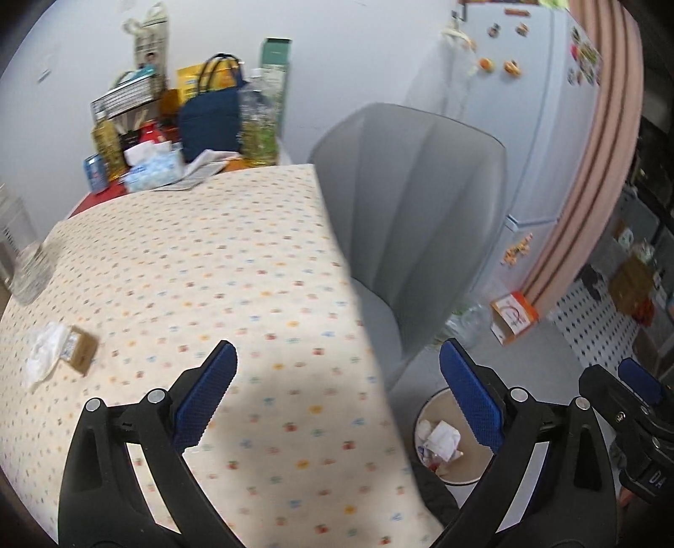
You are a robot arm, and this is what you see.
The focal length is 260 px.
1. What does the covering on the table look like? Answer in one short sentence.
It is a pale cream cloth with small colourful spots.
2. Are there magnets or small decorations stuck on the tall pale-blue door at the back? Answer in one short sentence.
Yes, there are several small decorations on it.
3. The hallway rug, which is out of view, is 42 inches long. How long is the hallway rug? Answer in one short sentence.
The hallway rug is 42 inches long.
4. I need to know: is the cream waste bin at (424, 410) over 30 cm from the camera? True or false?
true
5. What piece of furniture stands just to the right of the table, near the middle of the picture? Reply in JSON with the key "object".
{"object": "grey chair"}
